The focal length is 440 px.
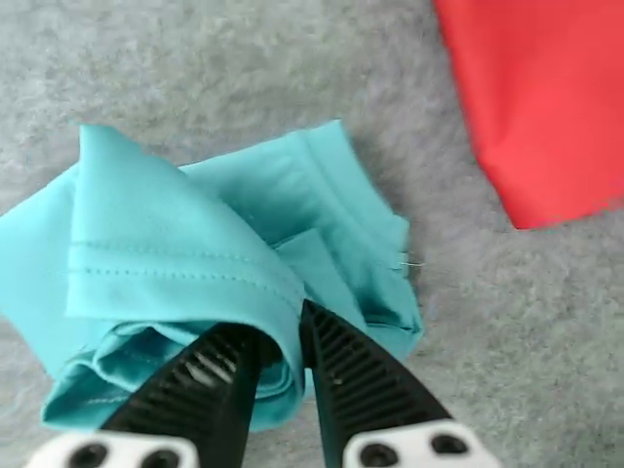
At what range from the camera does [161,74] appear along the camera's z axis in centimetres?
19.4

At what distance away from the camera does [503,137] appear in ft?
0.630

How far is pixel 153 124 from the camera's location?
0.196 meters

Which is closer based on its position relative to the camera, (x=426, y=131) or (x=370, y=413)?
(x=370, y=413)

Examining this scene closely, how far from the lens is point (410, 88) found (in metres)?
0.201

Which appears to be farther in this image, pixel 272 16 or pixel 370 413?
pixel 272 16

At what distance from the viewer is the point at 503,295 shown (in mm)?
218

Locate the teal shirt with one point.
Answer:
(195, 243)

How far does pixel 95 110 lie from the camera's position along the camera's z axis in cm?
19.4

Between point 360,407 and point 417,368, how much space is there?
14.8cm

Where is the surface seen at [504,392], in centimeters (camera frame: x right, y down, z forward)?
(10.3, 8.2, 22.6)

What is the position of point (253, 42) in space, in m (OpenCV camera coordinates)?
(-0.021, -0.082, 0.194)

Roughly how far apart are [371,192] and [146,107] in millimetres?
105

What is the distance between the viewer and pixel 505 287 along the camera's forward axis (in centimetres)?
21.8

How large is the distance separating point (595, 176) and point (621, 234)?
0.176ft

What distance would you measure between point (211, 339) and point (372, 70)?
0.477ft

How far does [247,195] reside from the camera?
18.4cm

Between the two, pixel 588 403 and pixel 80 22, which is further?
pixel 588 403
